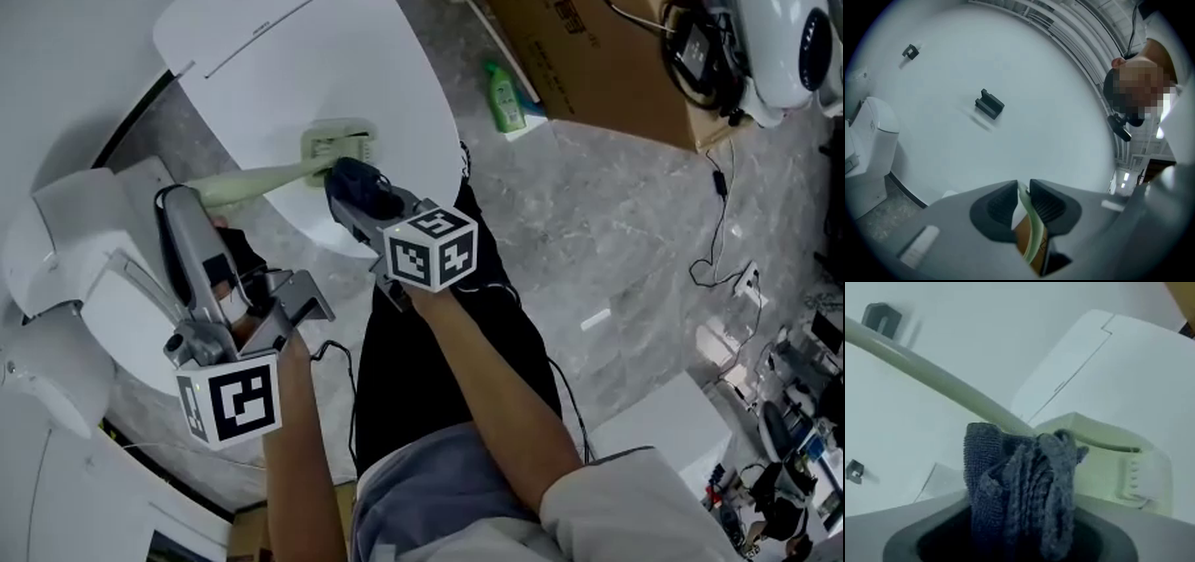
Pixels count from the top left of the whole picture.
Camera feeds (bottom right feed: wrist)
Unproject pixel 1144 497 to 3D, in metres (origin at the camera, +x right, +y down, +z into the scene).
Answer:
(0.099, 0.063, 0.124)

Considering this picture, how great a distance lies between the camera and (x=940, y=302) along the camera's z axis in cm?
49.3

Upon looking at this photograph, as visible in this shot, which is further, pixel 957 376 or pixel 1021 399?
pixel 957 376

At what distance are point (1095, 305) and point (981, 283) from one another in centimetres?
39.4

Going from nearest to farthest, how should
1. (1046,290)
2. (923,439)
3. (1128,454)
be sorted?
(1128,454) < (1046,290) < (923,439)

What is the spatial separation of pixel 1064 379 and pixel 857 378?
2.994ft

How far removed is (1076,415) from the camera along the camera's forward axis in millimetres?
153

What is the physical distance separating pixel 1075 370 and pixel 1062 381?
4.2 cm

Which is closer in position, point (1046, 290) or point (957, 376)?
point (1046, 290)

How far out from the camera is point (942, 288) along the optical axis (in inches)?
18.25

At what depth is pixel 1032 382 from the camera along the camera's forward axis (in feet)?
1.756

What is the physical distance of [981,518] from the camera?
0.078 meters

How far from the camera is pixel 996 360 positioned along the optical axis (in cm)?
63.8

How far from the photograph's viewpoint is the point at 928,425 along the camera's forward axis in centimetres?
82.2

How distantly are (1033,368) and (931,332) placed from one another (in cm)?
40.9

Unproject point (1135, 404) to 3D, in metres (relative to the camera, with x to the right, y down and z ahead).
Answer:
(0.160, -0.021, 0.224)

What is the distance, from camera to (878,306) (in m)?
0.436
